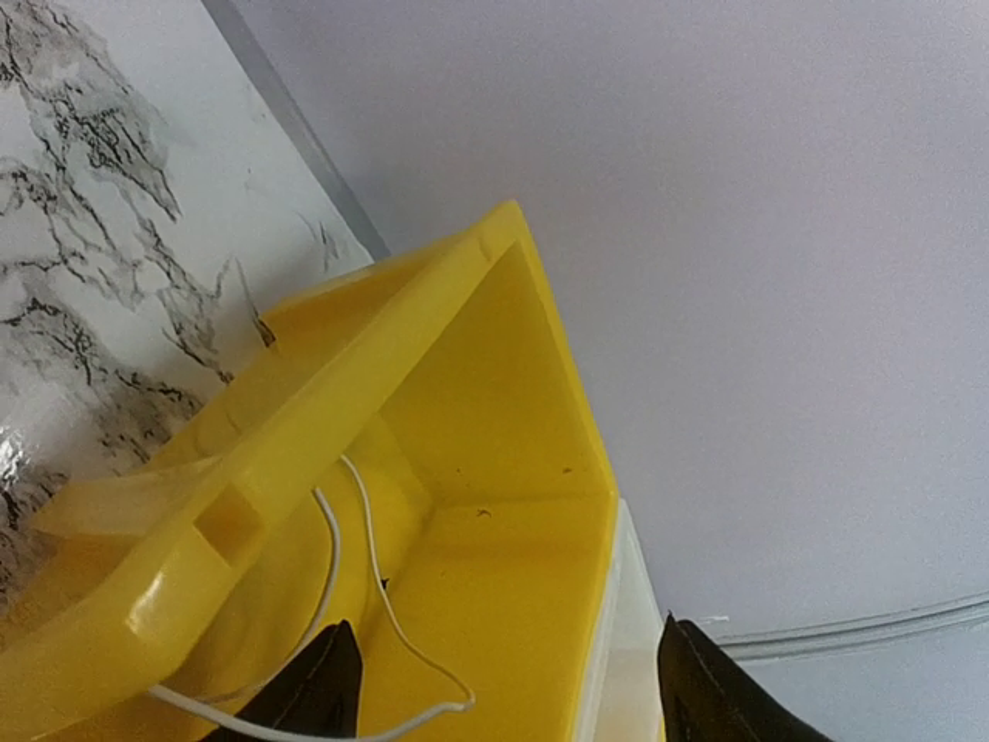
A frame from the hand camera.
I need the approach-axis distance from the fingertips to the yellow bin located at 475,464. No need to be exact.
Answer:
roughly 10 centimeters
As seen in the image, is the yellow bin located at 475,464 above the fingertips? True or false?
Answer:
true
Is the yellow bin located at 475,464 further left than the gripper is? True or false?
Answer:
true
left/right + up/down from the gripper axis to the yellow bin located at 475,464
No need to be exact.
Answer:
1 centimeter to the left / 2 centimeters down
